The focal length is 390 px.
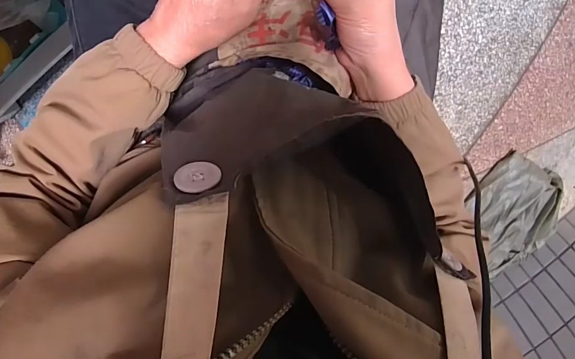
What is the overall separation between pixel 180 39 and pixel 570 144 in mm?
1352

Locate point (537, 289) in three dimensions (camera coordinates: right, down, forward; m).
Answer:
(0.876, 0.416, 1.113)

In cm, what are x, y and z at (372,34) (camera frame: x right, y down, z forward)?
(6.9, -11.2, 28.4)

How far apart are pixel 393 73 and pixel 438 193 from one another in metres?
0.13

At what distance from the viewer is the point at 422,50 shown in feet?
1.44

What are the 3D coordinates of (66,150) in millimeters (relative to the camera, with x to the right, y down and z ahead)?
(-173, -18, 268)

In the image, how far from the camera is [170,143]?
22.4cm

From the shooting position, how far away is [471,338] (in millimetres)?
178

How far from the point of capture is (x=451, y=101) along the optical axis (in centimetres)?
99.7

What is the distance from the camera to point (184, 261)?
6.70 inches

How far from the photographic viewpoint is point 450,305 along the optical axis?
19.1 centimetres

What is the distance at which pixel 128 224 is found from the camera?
0.18 m

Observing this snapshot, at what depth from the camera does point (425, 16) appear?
1.416 feet

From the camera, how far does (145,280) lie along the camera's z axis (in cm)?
16.7
